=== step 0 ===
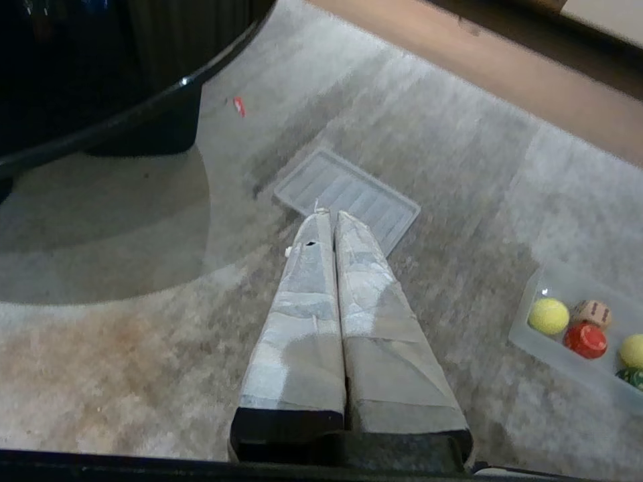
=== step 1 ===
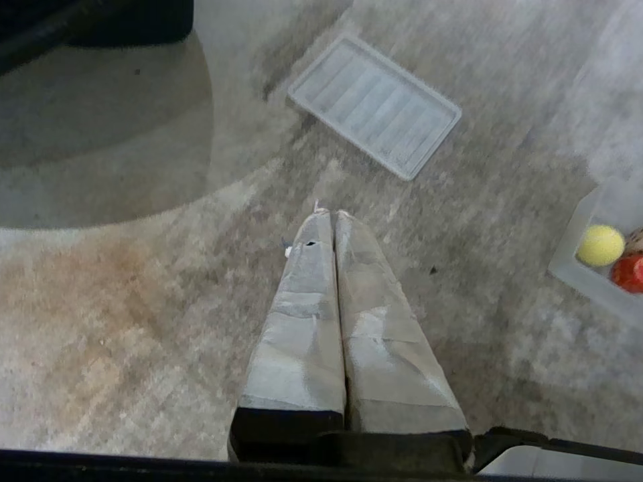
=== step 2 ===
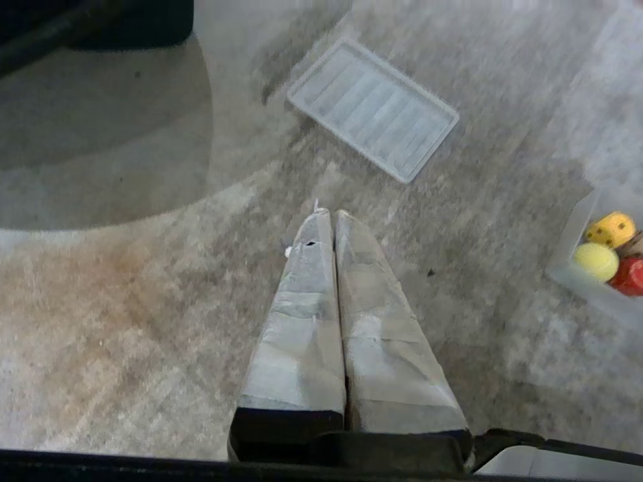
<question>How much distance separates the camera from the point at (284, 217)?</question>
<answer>Roughly 70.2 cm.</answer>
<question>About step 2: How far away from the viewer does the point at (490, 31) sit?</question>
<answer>Estimated at 89.5 cm.</answer>
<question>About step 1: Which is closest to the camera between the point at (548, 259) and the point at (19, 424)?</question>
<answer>The point at (19, 424) is the nearer one.</answer>
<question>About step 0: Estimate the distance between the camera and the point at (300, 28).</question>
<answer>Estimated at 126.0 cm.</answer>
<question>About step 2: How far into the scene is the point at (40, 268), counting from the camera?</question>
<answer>Around 61.7 cm.</answer>
